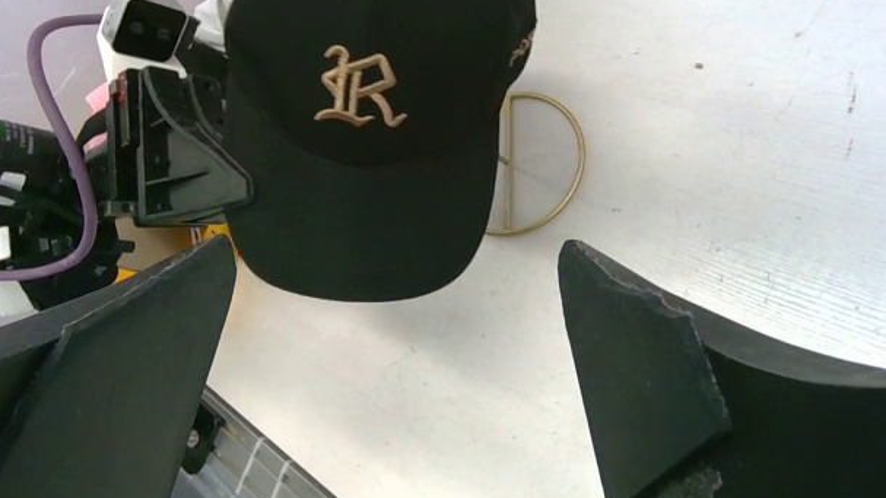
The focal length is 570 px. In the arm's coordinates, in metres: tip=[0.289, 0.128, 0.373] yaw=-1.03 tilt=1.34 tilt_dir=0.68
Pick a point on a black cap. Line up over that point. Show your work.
Black cap: at (381, 19)
Going straight down, the gripper lands at: (654, 374)
Gap right in the image ≈ -0.048 m
Gap up in the image ≈ 0.136 m
Image right, in the arm's axes = (cos(yaw), sin(yaw)) = (cos(-1.03), sin(-1.03)) = (0.515, -0.857)
Image up, in the arm's axes = (-sin(yaw), cos(yaw)) = (0.857, 0.515)
Move = gap right * image right + gap up * image up = -0.048 * (0.515, -0.857) + 0.136 * (0.857, 0.515) = (0.092, 0.111) m
Goal = tip + move = (0.289, 0.128) + (0.092, 0.111) = (0.381, 0.239) m
Distance to move = sqrt(0.092^2 + 0.111^2) = 0.144 m
Lined up before the move (within 0.02 m)? 0.144 >= 0.02, so no
